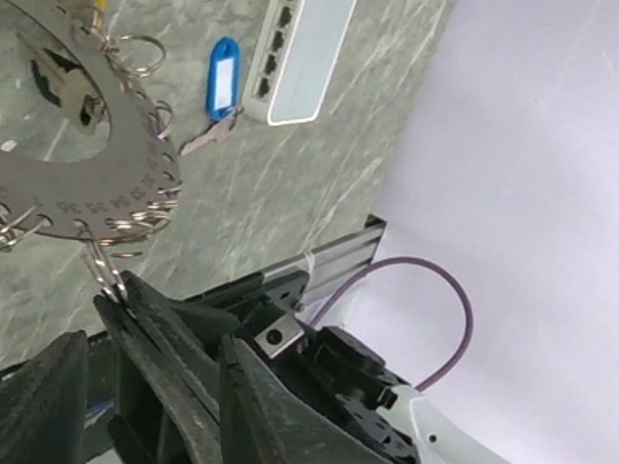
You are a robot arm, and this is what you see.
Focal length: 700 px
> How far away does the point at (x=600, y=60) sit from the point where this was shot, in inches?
28.3 inches
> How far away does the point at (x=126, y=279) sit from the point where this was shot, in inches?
6.7 inches
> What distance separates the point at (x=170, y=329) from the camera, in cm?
17.3 centimeters
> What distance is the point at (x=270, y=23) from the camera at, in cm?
42.8 centimeters
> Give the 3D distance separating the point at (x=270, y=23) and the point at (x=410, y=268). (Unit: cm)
46.5 centimeters
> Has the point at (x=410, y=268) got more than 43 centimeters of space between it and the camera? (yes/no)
yes
